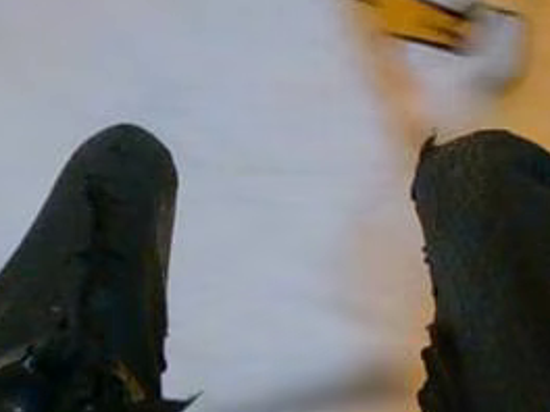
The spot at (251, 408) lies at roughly 31.0 cm from the camera.
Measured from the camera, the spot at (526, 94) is 35.4 cm away.
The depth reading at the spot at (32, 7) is 48.7 cm.
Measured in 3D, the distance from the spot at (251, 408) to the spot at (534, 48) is 20.2 cm.
